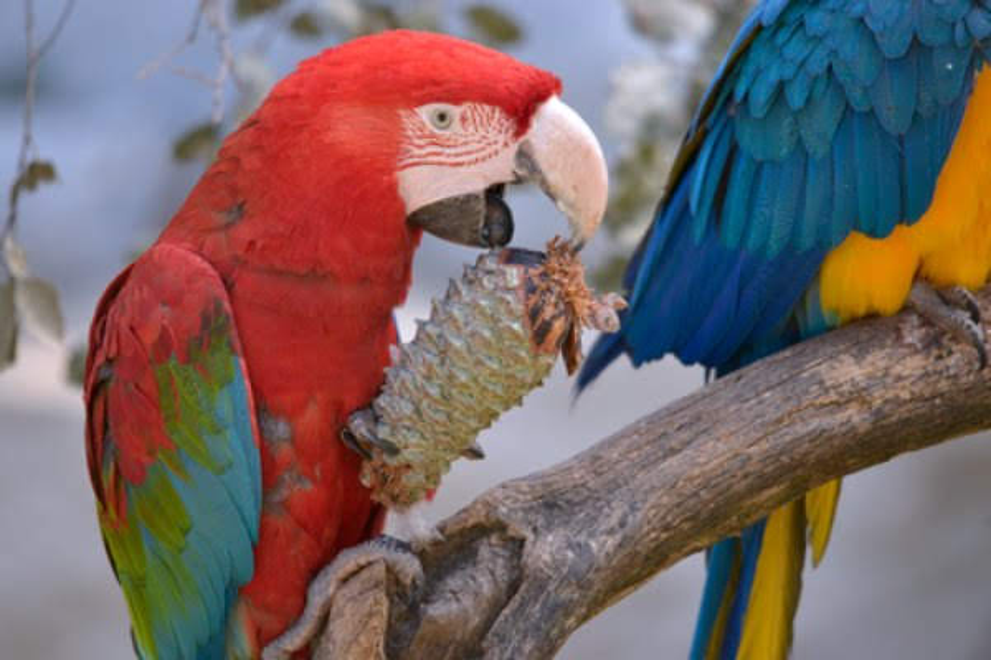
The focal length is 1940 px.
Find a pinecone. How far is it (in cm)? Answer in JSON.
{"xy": [474, 365], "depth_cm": 77.5}
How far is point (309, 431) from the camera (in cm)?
81.1
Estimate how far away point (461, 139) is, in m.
0.784
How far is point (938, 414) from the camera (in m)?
0.915
